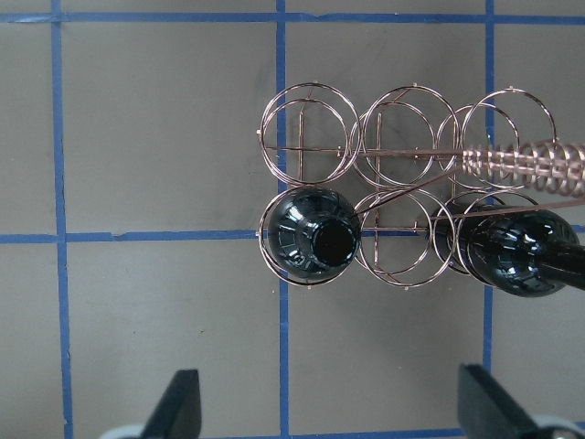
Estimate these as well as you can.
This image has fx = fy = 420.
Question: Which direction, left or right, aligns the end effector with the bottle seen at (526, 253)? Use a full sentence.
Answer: The bottle seen at (526, 253) is positioned to the gripper's right.

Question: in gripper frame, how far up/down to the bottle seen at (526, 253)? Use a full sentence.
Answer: The TCP, moving up or down in the gripper frame to center on the bottle seen at (526, 253), needs to go 2.0 cm up.

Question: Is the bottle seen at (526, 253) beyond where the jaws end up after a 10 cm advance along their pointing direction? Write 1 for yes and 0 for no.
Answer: 1

